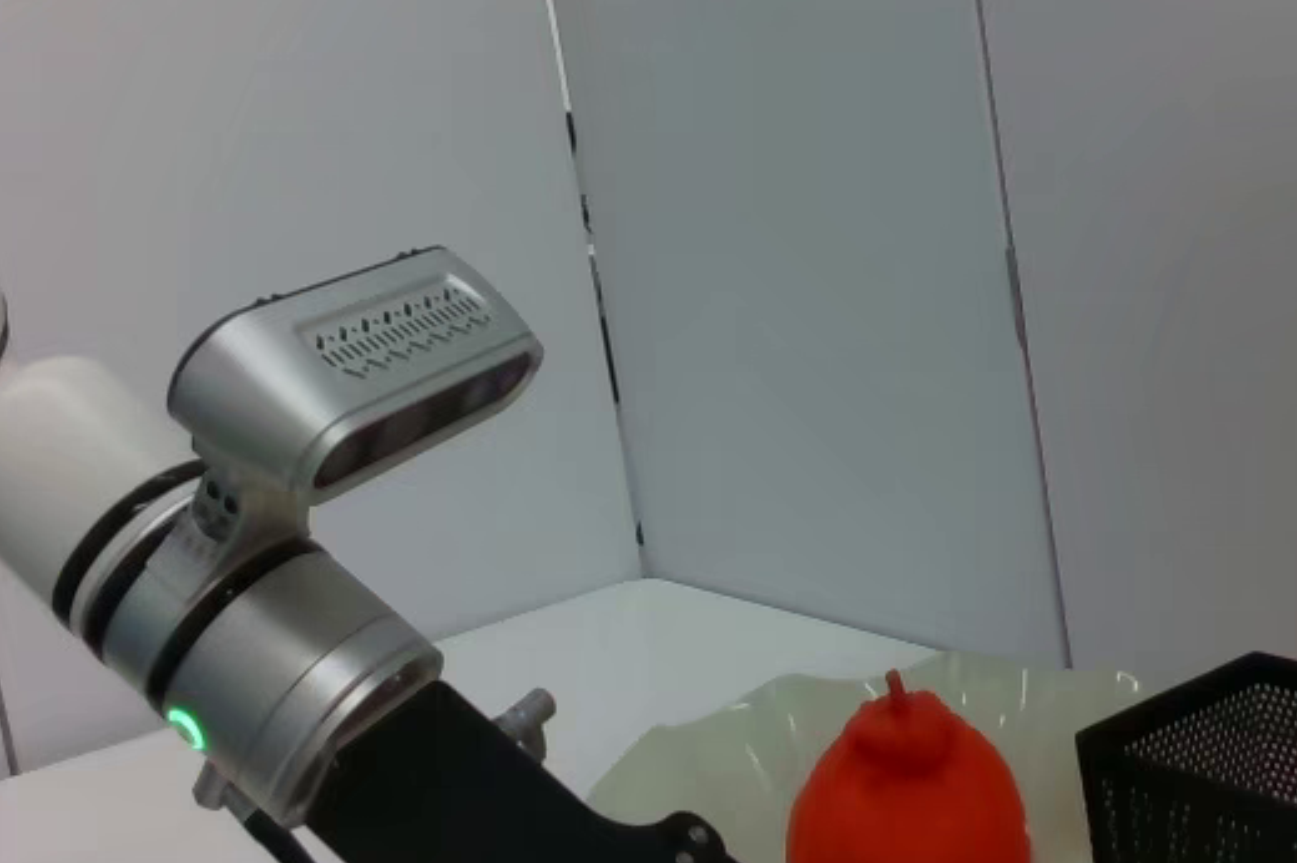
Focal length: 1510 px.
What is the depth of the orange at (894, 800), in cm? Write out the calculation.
Physical size ≈ 7.9 cm
Edges: (796, 800), (1021, 800)
Apparent size = 1021 − 796 = 225 px
Distance = focal length × physical size / apparent size = 1510 × 7.9 / 225 = 53.0 cm
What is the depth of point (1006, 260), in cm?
70.3
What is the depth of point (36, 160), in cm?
83.8
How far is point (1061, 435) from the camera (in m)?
0.70
